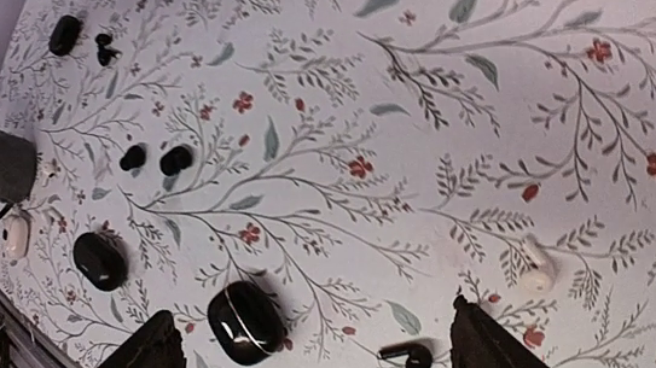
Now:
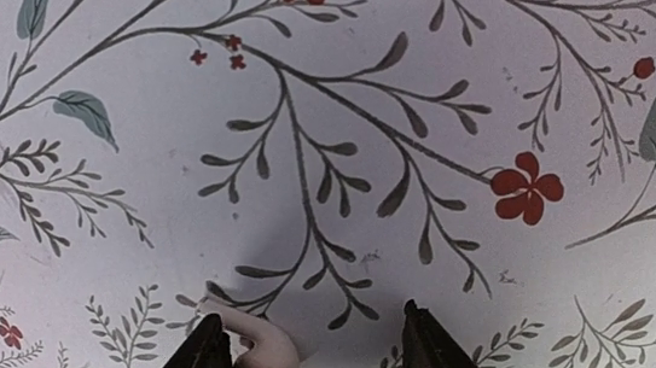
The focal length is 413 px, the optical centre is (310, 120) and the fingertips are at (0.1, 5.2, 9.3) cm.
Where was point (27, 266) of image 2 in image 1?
[407, 129]
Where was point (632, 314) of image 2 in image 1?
out of view
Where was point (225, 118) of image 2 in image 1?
[553, 93]
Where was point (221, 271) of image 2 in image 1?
[528, 156]
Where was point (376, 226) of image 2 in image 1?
[599, 158]
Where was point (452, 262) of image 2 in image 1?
[624, 186]
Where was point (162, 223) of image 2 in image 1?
[508, 128]
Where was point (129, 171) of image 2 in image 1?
[500, 100]
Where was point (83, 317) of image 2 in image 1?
[434, 165]
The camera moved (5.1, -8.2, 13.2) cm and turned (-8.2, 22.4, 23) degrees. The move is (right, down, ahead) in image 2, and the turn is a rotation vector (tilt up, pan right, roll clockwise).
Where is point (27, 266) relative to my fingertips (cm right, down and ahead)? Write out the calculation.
Same point in image 1: (407, 129)
Lens distortion: too large to triangulate
Depth ≈ 11.0 cm
Right of the camera ≈ -9.5 cm
Down from the camera ≈ 4.9 cm
From the fingertips = (right, down, depth) - fingertips = (-9.5, 4.9, 11.0) - (0.1, 5.2, 9.3) = (-9.6, -0.3, 1.7) cm
Between the fingers? no
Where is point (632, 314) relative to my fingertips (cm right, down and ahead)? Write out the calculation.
Same point in image 1: out of view, so can't triangulate
Depth ≈ 8.5 cm
Right of the camera ≈ 9.4 cm
Down from the camera ≈ 5.7 cm
From the fingertips = (right, down, depth) - fingertips = (9.4, 5.7, 8.5) - (0.1, 5.2, 9.3) = (9.3, 0.5, -0.8) cm
Between the fingers? no
